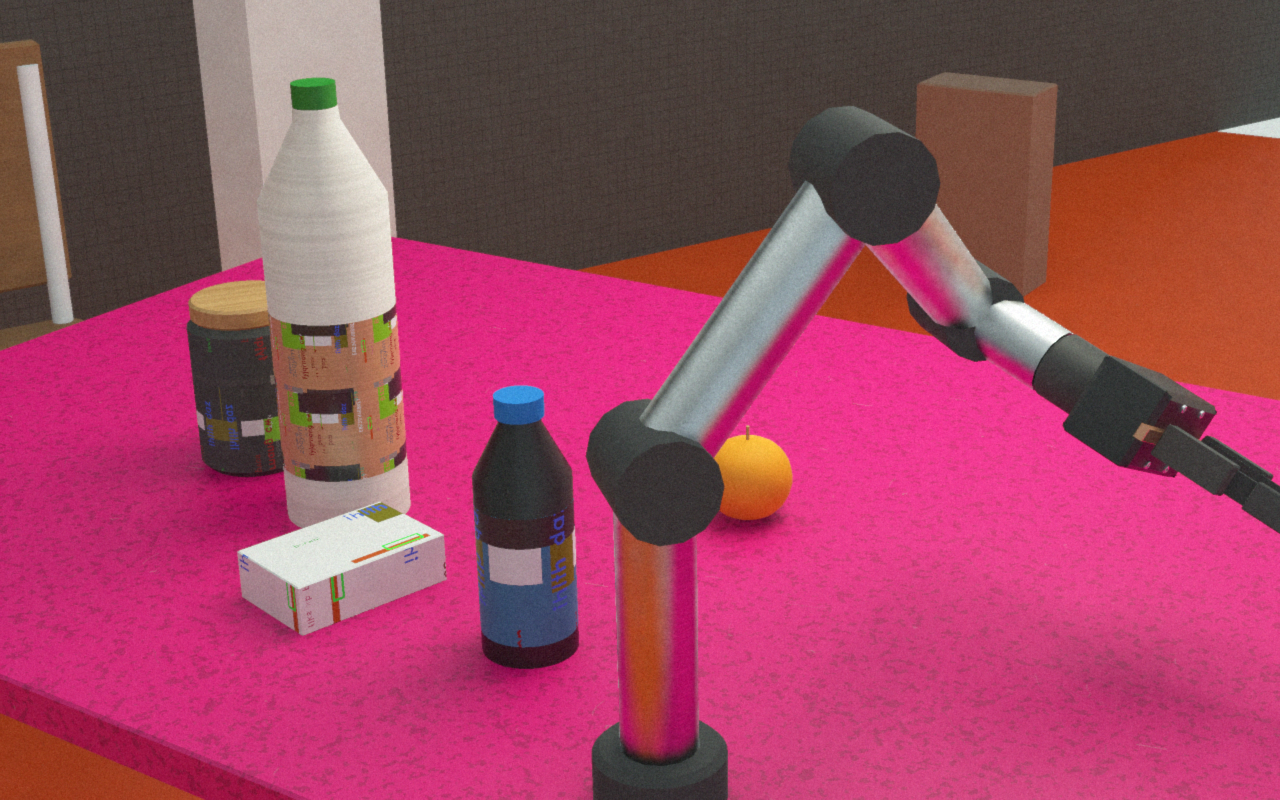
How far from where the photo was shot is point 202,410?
1.400m

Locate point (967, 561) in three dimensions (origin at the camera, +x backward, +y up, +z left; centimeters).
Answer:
(-125.1, -10.8, -22.0)

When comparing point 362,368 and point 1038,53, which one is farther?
point 1038,53

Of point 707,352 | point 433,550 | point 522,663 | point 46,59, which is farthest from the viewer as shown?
point 46,59

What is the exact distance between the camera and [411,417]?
1.517 meters

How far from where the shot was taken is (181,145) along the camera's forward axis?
3707 mm

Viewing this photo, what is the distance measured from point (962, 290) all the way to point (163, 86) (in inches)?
112.74

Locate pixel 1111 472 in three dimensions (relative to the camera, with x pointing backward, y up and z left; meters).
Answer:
(-1.383, -0.054, -0.349)

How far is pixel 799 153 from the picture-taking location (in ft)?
2.973

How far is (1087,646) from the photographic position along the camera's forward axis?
1140 mm

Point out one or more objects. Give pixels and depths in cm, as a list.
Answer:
- box (341, 567): 118.7 cm

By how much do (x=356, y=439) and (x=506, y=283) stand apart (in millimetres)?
575

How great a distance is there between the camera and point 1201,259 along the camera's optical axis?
4.297m

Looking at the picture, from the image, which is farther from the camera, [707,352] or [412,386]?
[412,386]

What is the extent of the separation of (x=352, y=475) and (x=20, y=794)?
1264 millimetres

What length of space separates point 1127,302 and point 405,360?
269.6 cm

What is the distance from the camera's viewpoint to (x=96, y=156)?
11.868ft

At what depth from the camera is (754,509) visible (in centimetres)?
129.5
